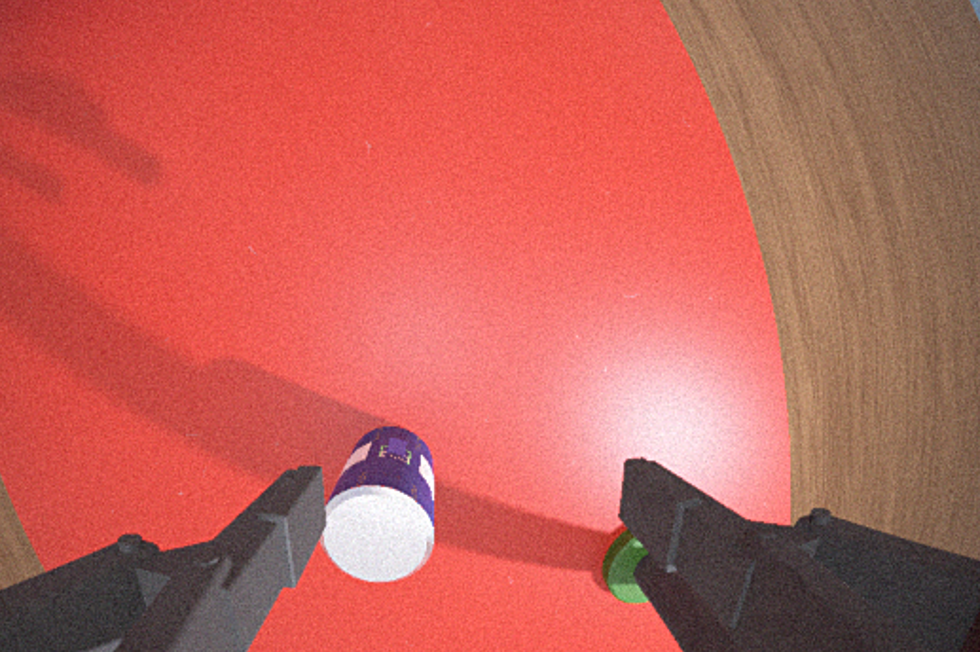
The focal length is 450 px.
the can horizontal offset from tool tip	4 cm left.
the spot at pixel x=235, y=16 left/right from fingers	20 cm left.
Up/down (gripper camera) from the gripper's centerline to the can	Down.
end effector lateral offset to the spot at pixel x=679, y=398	20 cm right.
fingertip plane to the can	12 cm.
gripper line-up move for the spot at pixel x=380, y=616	6 cm left and 24 cm down.
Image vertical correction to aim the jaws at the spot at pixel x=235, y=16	Up.
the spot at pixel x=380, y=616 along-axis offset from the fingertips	24 cm.
